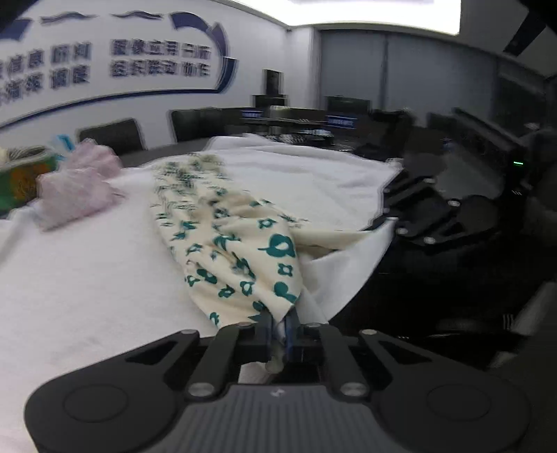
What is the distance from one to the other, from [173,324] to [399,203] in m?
0.228

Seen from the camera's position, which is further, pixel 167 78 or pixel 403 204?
pixel 167 78

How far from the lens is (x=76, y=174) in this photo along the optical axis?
13.28 inches

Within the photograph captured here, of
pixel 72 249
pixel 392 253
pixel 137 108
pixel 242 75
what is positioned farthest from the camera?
pixel 242 75

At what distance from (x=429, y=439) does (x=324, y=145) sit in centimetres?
119.4

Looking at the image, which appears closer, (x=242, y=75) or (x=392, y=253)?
(x=392, y=253)

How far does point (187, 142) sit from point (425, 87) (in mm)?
3655

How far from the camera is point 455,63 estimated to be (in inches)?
92.53

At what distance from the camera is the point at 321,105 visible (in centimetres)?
378.2

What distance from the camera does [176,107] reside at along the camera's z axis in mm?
2462

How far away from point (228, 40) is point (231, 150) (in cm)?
304.4

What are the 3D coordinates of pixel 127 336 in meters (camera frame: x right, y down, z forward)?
(-0.118, 0.065, 0.170)

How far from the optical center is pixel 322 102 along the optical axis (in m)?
3.735

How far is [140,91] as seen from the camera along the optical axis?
6.629ft

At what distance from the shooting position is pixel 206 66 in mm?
2499

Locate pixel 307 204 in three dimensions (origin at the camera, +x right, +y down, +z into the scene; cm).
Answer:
(4.6, -7.8, 41.6)

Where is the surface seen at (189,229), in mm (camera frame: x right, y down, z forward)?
(-92, -24, 254)

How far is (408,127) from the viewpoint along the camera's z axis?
70.4 cm

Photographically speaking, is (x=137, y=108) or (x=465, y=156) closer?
(x=465, y=156)

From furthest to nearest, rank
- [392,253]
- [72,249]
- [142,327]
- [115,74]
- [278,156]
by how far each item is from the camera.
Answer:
[115,74], [278,156], [72,249], [392,253], [142,327]

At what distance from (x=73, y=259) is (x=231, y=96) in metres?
3.512

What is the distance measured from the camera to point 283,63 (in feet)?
11.442

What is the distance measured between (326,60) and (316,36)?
511mm
